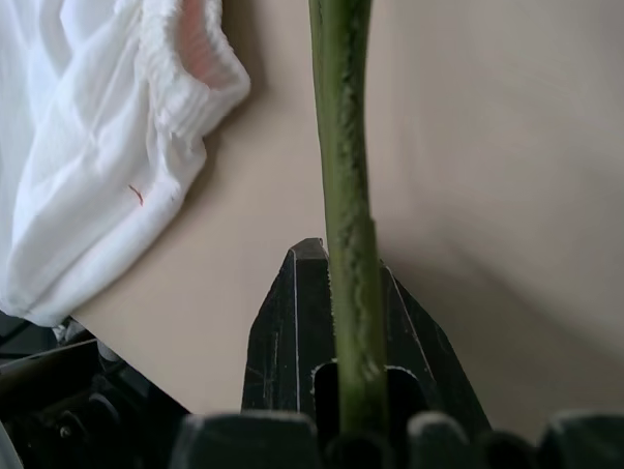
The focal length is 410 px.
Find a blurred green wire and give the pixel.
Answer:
[346,189]

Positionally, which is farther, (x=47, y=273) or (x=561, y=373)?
(x=47, y=273)

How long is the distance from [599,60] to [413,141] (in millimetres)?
42

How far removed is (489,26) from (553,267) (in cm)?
5.8

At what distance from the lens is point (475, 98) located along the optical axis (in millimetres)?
100

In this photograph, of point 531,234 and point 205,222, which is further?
point 205,222

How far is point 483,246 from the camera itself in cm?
10.1

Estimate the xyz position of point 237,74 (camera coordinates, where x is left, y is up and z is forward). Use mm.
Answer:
(24, 51, 127)

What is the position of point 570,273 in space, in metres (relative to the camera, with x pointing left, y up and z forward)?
(-0.058, -0.009, 0.092)

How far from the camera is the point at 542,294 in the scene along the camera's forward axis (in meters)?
0.10

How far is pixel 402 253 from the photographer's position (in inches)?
4.46

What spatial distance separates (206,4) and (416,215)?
0.10 metres

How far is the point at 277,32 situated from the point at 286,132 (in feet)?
0.10

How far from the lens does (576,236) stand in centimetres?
9.1

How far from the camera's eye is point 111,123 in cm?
16.3

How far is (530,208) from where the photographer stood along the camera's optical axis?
0.10 m

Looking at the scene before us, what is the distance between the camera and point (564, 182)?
3.61 inches

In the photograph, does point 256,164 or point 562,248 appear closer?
point 562,248
